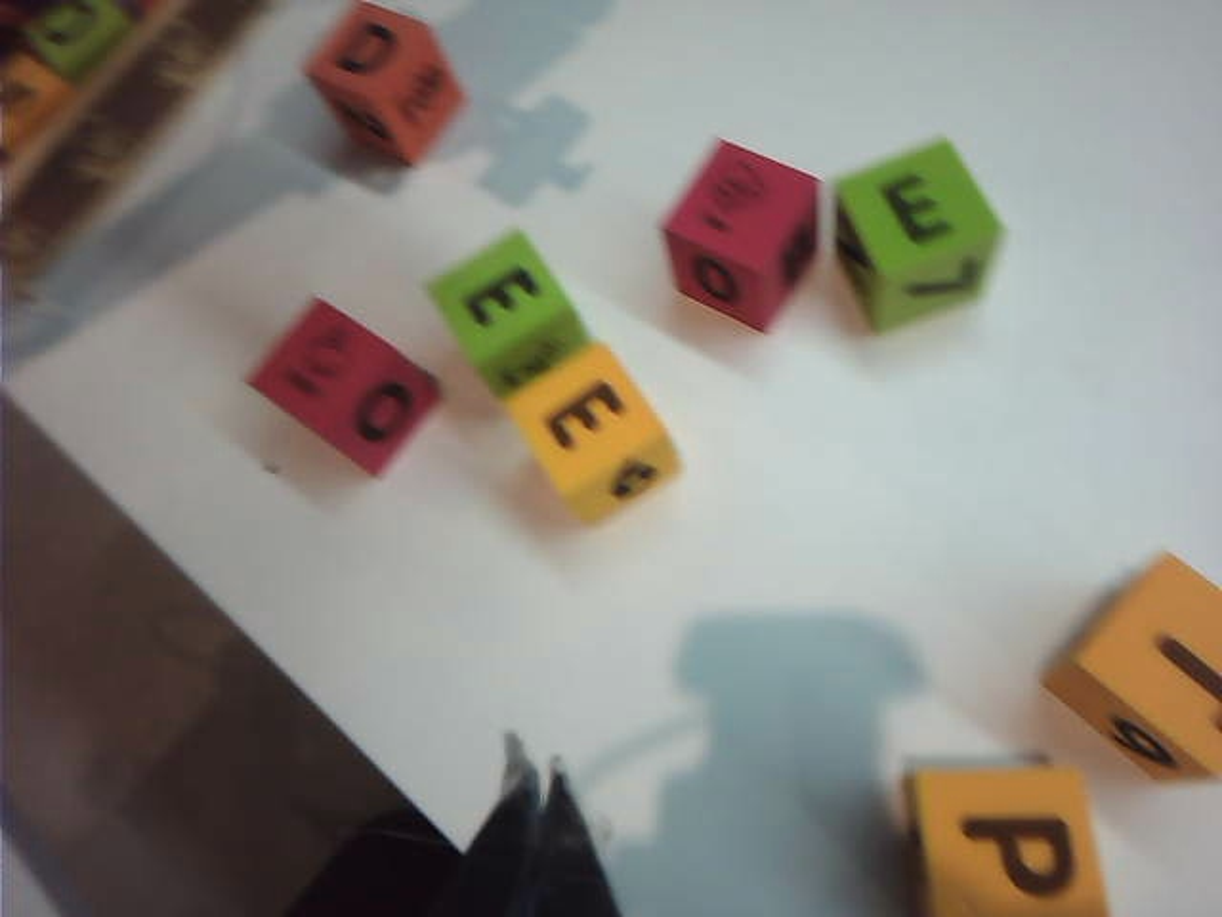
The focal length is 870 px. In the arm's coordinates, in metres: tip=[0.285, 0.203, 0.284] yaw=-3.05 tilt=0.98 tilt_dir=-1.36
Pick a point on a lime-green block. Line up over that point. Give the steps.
Lime-green block: at (503, 304)
Where the gripper would land: (722, 833)
Error right in the picture ≈ -0.085 m
Error up in the picture ≈ 0.207 m
Picture right, in the arm's axes = (cos(yaw), sin(yaw)) = (cos(-3.05), sin(-3.05)) = (-0.996, -0.091)
Picture up, in the arm's axes = (-sin(yaw), cos(yaw)) = (0.091, -0.996)
Move = error right × picture right + error up × picture up = -0.085 × (-0.996, -0.091) + 0.207 × (0.091, -0.996) = (0.103, -0.198) m
New position = tip + move = (0.285, 0.203) + (0.103, -0.198) = (0.388, 0.005) m
Distance to move = √(0.103² + (-0.198)²) = 0.223 m
Lined up to begin with (within 0.02 m)? 0.223 ≥ 0.02, so no
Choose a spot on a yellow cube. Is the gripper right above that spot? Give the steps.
Yellow cube: at (587, 421)
Where the gripper would land: (722, 833)
Error right in the picture ≈ -0.046 m
Error up in the picture ≈ 0.150 m
Picture right, in the arm's axes = (cos(yaw), sin(yaw)) = (cos(-3.05), sin(-3.05)) = (-0.996, -0.091)
Picture up, in the arm's axes = (-sin(yaw), cos(yaw)) = (0.091, -0.996)
Move = error right × picture right + error up × picture up = -0.046 × (-0.996, -0.091) + 0.150 × (0.091, -0.996) = (0.059, -0.145) m
New position = tip + move = (0.285, 0.203) + (0.059, -0.145) = (0.344, 0.058) m
Distance to move = √(0.059² + (-0.145)²) = 0.157 m
Lined up (within 0.02 m)? 0.157 ≥ 0.02, so no
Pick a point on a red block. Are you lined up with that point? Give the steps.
Red block: at (333, 373)
Where the gripper would land: (722, 833)
Error right in the picture ≈ -0.161 m
Error up in the picture ≈ 0.180 m
Picture right, in the arm's axes = (cos(yaw), sin(yaw)) = (cos(-3.05), sin(-3.05)) = (-0.996, -0.091)
Picture up, in the arm's axes = (-sin(yaw), cos(yaw)) = (0.091, -0.996)
Move = error right × picture right + error up × picture up = -0.161 × (-0.996, -0.091) + 0.180 × (0.091, -0.996) = (0.177, -0.165) m
New position = tip + move = (0.285, 0.203) + (0.177, -0.165) = (0.462, 0.038) m
Distance to move = √(0.177² + (-0.165)²) = 0.242 m
Lined up (within 0.02 m)? 0.242 ≥ 0.02, so no
